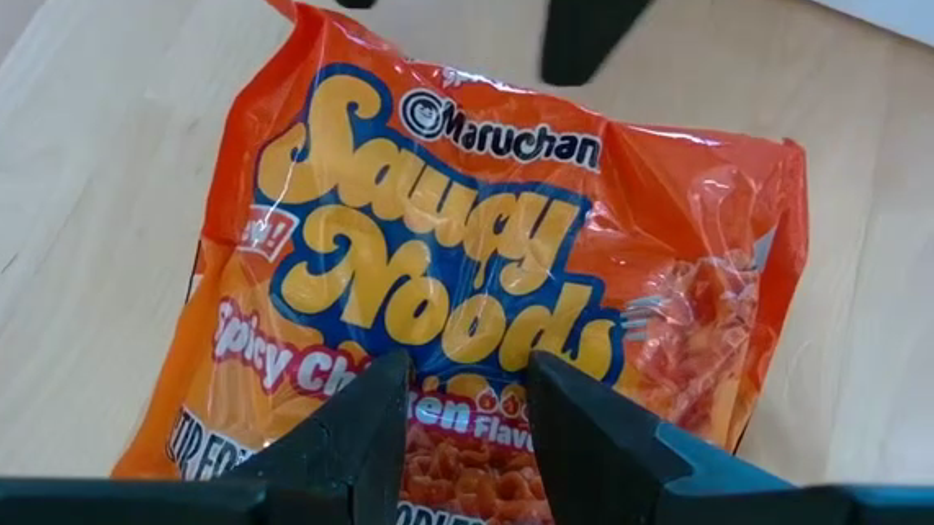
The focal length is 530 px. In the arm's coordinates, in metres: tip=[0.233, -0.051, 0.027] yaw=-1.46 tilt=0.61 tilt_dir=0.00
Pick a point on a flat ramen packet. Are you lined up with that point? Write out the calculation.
Flat ramen packet: pixel (458, 306)
Where the gripper would land if lowered straight down: (464, 371)
Offset right in the picture ≈ -0.002 m
Offset up in the picture ≈ 0.011 m
Picture right, in the arm's axes = (cos(yaw), sin(yaw)) = (cos(-1.46), sin(-1.46)) = (0.111, -0.994)
Picture up, in the arm's axes = (-sin(yaw), cos(yaw)) = (0.994, 0.111)
Move = offset right * picture right + offset up * picture up = -0.002 * (0.111, -0.994) + 0.011 * (0.994, 0.111) = (0.011, 0.003) m
Goal = tip + move = (0.233, -0.051) + (0.011, 0.003) = (0.244, -0.048) m
Length of the move = sqrt(0.011^2 + 0.003^2) = 0.011 m
Lined up (within 0.02 m)? 0.011 < 0.02, so yes
